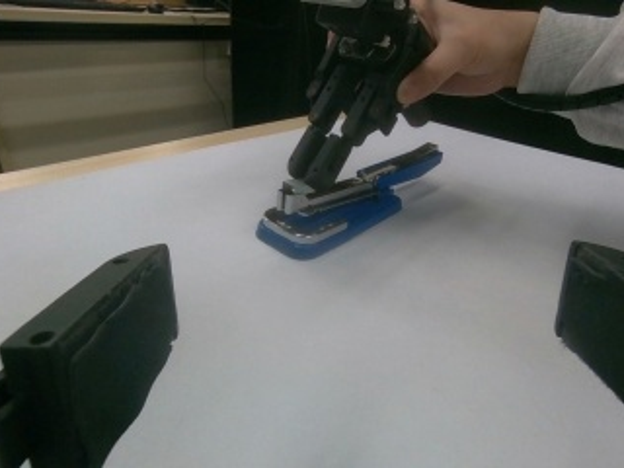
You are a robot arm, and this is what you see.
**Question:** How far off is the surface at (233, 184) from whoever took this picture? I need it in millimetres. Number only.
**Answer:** 404

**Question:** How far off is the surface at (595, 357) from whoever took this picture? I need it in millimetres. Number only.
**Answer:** 82

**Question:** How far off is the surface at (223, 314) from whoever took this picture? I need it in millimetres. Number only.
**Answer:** 245

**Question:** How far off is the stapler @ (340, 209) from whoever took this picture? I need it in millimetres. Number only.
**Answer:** 334

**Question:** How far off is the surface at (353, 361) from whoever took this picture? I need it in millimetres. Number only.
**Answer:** 221

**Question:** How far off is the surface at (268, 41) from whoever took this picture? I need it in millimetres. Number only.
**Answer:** 1356

